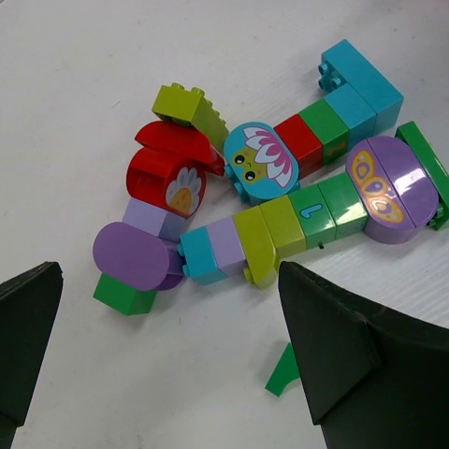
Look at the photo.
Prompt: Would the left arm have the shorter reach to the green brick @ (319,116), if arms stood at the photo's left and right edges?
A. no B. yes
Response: A

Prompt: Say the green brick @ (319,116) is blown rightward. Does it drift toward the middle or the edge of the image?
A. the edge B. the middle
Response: A

